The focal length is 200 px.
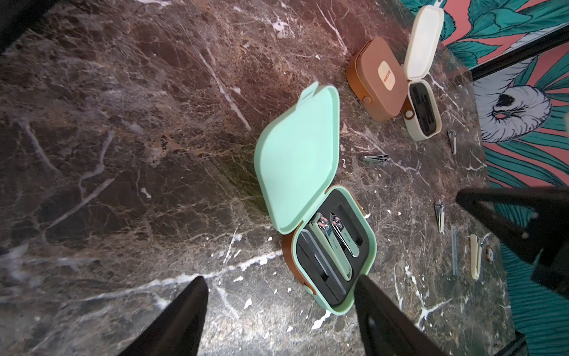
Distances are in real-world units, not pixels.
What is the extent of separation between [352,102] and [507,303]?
64.9cm

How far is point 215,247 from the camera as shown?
17.7 cm

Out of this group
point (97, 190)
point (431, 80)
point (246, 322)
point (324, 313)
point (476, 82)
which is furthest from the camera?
point (476, 82)

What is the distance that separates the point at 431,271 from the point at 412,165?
0.179 metres

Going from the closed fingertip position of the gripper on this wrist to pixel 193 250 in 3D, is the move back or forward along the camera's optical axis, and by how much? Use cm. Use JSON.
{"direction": "forward", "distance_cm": 7.2}

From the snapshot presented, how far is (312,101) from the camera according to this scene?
0.152 metres

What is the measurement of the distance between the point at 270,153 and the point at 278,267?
0.406 ft

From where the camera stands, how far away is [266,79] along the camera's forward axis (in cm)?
23.3

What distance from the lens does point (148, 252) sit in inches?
5.98

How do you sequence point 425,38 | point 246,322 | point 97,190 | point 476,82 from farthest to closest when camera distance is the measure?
point 476,82, point 425,38, point 246,322, point 97,190

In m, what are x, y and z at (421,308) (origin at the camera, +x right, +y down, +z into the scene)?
(0.228, 0.203, 0.318)

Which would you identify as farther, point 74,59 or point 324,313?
point 324,313

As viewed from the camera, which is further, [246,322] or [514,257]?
[514,257]

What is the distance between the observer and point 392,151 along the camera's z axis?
34.5 cm

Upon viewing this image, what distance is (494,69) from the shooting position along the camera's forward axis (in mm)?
637

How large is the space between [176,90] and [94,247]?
0.130m

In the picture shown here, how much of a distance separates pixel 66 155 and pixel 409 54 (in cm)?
46.3

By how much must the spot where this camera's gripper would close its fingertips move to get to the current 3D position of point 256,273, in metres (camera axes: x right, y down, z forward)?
(-0.022, 0.040, 0.096)

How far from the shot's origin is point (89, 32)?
0.154m

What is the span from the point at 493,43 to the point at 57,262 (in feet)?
3.261

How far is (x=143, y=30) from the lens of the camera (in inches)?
6.86

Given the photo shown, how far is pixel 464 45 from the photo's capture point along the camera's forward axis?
0.597 m

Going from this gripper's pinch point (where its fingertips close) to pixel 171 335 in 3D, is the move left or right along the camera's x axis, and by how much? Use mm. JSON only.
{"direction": "left", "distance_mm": 36}

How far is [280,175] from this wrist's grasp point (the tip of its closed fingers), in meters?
0.077

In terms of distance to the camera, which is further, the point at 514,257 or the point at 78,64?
the point at 514,257

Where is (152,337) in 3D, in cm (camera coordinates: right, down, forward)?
(-3.9, 4.8, 6.1)

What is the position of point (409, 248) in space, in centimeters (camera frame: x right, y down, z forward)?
(21.3, 11.6, 32.6)
